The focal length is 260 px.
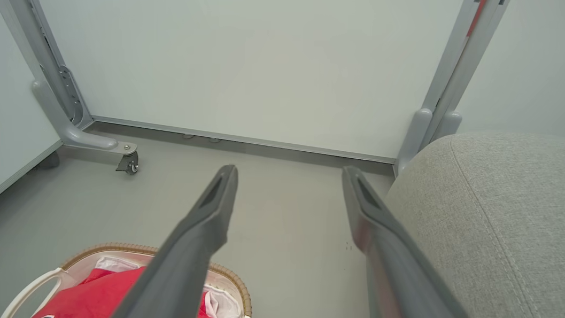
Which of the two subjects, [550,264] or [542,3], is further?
[542,3]

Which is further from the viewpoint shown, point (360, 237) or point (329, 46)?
point (329, 46)

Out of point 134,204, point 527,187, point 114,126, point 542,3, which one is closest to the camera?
point 527,187

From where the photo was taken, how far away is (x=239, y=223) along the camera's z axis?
2.027 feet

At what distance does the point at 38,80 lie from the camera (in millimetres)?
592

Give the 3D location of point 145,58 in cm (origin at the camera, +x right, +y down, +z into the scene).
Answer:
(-34.5, -25.2, 64.1)

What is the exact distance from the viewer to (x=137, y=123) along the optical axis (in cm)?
78.3

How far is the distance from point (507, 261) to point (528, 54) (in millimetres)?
493

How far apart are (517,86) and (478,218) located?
45.7cm

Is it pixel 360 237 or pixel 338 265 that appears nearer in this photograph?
pixel 360 237

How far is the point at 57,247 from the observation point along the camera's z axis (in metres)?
0.549

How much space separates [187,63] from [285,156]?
37.5cm

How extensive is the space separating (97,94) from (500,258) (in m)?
0.932

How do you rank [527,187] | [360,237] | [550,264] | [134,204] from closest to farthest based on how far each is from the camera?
[360,237] < [550,264] < [527,187] < [134,204]

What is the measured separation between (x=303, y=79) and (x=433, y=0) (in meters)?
0.289

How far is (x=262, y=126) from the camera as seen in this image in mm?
713

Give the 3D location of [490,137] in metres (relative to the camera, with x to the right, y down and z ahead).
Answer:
(0.275, -0.029, 0.342)

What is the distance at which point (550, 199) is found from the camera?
246 millimetres

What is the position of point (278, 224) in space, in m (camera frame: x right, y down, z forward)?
(-0.010, 0.153, 0.621)

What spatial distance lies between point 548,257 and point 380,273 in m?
0.241

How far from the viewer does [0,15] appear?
1.619ft

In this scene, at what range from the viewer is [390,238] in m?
0.074

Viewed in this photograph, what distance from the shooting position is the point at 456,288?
243 millimetres
